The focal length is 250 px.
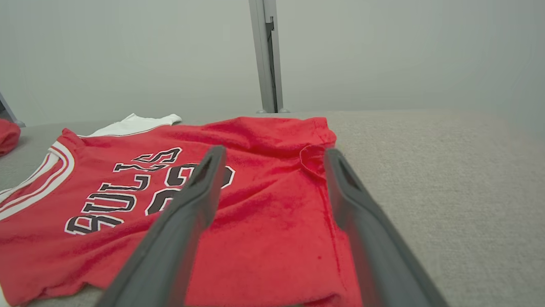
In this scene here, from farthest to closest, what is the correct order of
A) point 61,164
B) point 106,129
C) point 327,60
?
point 327,60 > point 106,129 > point 61,164

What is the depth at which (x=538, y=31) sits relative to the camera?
542 mm

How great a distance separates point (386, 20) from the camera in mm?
587

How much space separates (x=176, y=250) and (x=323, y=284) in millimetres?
145

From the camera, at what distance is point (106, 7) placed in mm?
667

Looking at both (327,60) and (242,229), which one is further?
(327,60)

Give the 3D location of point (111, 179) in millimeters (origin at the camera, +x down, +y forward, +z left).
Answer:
(31, 303, 194)

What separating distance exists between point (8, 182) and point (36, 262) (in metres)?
0.210

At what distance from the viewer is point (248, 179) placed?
281 mm

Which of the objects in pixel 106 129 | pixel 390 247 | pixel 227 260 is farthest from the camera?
pixel 106 129

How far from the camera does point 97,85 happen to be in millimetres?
812

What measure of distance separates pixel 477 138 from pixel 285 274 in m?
0.327

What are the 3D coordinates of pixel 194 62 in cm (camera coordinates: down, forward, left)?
(-26.7, 71.9, 22.7)

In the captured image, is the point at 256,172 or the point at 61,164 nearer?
the point at 256,172

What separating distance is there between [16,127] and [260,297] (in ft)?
1.810

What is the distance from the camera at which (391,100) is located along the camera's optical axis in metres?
0.698

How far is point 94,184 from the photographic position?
30.4 centimetres

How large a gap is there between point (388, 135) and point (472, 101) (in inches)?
20.16

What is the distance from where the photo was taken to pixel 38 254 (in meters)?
0.218

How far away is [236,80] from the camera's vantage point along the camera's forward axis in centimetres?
73.1

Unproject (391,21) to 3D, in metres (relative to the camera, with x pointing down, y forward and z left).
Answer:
(-0.325, 0.586, -0.292)

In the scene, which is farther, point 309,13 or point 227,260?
point 309,13

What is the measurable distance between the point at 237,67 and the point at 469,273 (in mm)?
674
